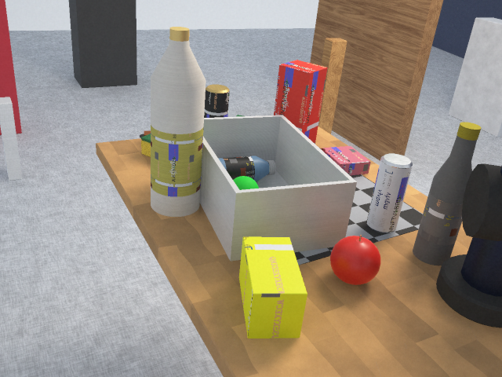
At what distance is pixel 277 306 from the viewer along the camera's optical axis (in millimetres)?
633

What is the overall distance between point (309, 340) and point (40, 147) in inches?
90.08

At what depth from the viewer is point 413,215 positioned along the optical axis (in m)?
0.975

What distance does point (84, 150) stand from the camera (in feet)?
8.584

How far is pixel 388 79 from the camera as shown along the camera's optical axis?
268.5cm

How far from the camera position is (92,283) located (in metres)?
1.716

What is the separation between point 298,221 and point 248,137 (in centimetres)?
29.3

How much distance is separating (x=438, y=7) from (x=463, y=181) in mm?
1917

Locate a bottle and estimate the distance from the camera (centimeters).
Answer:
[249,166], 99.6 centimeters

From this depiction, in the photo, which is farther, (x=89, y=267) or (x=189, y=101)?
(x=89, y=267)

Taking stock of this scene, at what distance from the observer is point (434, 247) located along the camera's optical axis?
823 mm

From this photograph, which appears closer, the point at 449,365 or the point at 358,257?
the point at 449,365

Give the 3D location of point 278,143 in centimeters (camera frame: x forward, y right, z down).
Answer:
(106.3, 5.8, -9.3)

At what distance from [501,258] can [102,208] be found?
1.731 metres

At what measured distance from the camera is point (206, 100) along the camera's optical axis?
112.8cm

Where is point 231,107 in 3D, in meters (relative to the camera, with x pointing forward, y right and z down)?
(3.406, -0.127, -0.538)

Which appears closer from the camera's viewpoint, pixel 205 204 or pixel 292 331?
pixel 292 331

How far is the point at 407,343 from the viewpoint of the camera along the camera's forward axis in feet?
2.205
